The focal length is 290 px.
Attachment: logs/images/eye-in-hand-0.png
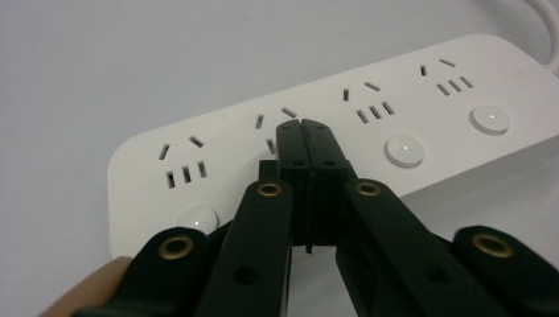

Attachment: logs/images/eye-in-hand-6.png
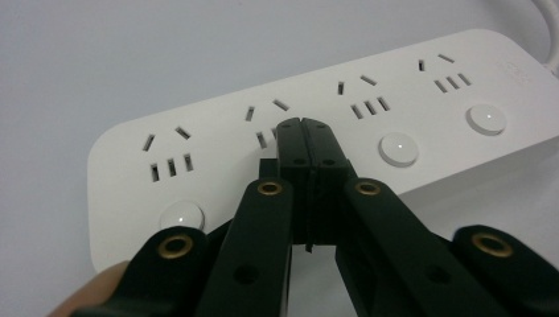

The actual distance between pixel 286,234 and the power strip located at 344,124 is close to 0.07 meters.
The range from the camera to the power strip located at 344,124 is 0.12 meters.
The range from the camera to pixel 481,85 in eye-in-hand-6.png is 0.13 meters.
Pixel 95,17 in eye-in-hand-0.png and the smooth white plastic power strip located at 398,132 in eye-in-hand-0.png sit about 0.26 meters from each other.
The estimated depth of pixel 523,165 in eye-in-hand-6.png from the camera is 0.14 meters.
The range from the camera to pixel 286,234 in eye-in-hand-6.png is 0.06 meters.
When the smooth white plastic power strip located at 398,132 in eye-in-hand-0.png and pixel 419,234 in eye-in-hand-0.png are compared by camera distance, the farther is the smooth white plastic power strip located at 398,132 in eye-in-hand-0.png.
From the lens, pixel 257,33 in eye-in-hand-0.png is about 0.21 meters away.
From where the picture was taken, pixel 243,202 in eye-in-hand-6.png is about 0.07 meters away.
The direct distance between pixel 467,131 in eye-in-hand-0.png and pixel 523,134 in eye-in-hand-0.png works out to 0.02 meters.
